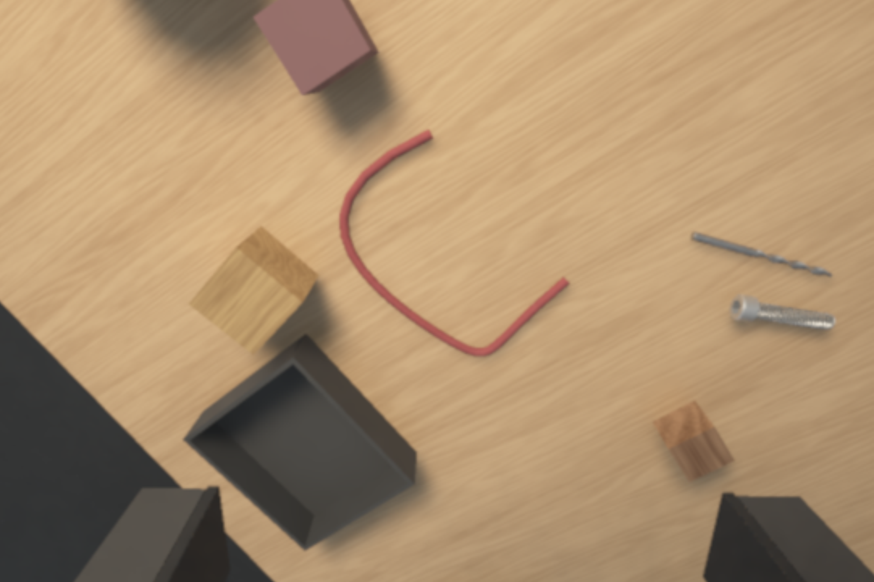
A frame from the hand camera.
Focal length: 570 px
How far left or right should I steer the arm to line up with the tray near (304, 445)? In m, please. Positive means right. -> -0.073
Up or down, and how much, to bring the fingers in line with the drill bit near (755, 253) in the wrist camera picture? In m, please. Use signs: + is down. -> -0.014
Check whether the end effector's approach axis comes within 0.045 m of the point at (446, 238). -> Yes.
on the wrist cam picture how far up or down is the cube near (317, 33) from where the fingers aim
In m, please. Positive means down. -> -0.102
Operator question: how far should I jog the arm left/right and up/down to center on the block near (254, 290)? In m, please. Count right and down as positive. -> -0.080, -0.004
